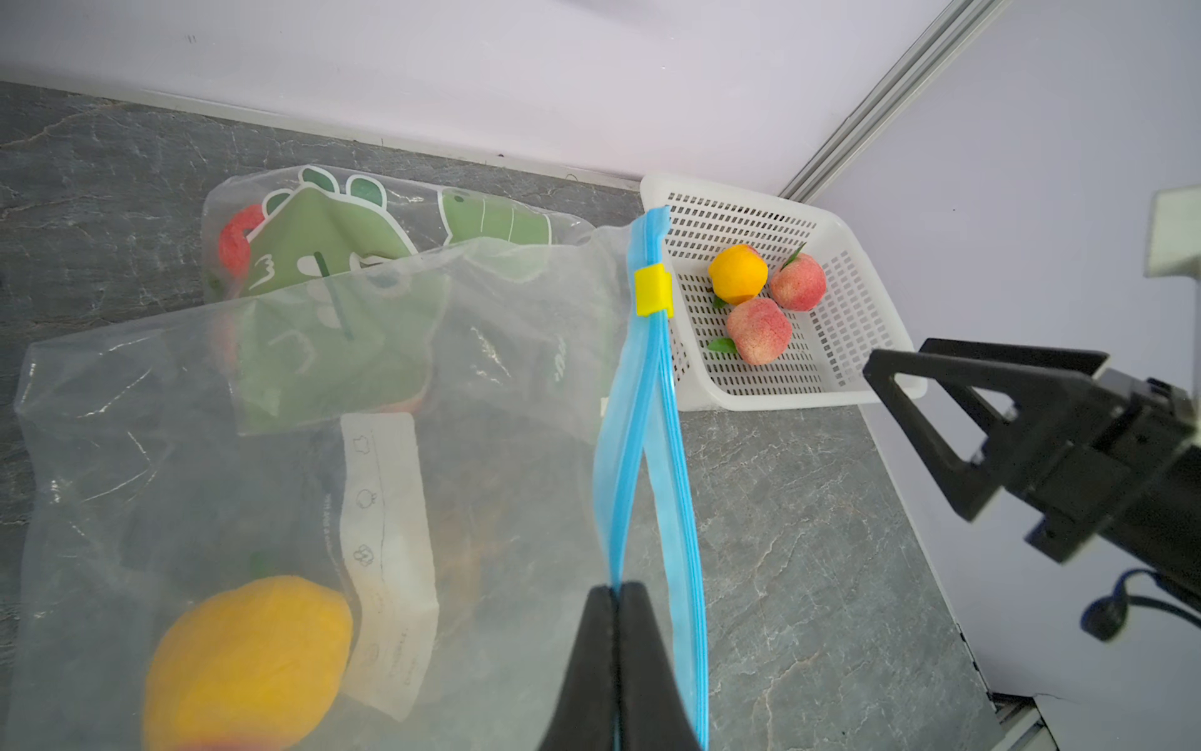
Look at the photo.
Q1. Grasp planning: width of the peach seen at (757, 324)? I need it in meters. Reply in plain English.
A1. A grasp on the peach seen at (757, 324) requires a jaw opening of about 0.065 m.

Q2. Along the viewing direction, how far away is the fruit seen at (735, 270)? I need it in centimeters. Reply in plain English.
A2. The fruit seen at (735, 270) sits 52.3 cm from the camera.

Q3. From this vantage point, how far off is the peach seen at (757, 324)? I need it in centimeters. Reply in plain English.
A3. The camera sees the peach seen at (757, 324) at a depth of 48.8 cm.

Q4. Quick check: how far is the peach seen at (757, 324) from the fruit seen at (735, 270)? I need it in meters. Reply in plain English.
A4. The segment joining the peach seen at (757, 324) and the fruit seen at (735, 270) has a length of 0.077 m.

